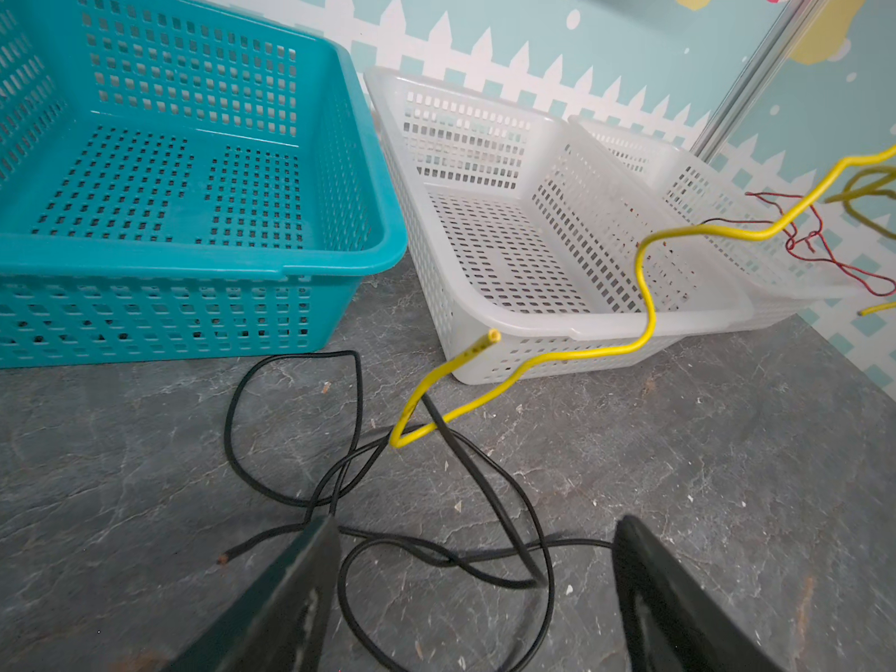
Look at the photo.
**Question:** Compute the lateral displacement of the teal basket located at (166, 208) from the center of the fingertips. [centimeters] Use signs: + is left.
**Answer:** +24.6

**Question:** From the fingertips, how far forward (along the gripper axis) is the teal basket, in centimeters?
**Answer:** 25.2

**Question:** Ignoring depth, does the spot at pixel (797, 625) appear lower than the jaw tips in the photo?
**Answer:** yes

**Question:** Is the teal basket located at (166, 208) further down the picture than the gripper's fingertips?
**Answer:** no

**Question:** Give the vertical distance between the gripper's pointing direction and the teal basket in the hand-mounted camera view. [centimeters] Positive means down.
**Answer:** -3.0

